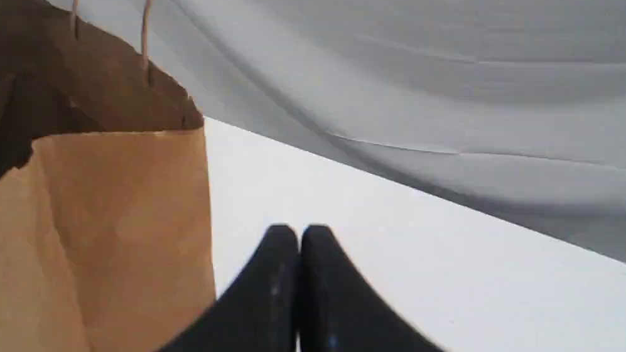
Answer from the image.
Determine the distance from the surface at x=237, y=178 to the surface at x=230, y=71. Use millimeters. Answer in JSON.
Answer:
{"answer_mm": 154}
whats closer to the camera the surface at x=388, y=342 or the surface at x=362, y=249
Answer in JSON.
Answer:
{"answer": "surface at x=388, y=342"}
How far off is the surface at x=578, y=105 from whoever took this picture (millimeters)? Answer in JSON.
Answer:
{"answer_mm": 539}
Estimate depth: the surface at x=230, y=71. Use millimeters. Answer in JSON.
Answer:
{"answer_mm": 649}
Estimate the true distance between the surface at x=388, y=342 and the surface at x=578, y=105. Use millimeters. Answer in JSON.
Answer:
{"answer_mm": 529}
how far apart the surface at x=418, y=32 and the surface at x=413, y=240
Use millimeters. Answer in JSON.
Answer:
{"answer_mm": 197}
